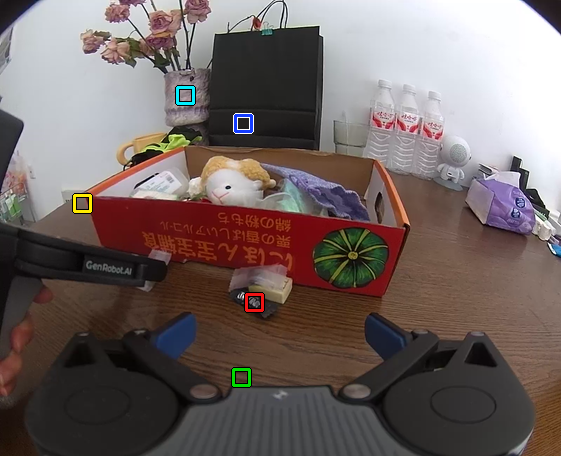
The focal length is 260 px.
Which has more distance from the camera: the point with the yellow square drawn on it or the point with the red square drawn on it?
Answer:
the point with the yellow square drawn on it
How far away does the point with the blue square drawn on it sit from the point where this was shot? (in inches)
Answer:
21.0 in
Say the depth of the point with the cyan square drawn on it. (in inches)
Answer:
20.2 in
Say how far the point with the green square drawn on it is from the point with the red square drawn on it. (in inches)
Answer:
2.4 in
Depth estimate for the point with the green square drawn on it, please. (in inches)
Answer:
6.0 in
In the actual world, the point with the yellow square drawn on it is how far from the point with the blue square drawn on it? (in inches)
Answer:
15.1 in
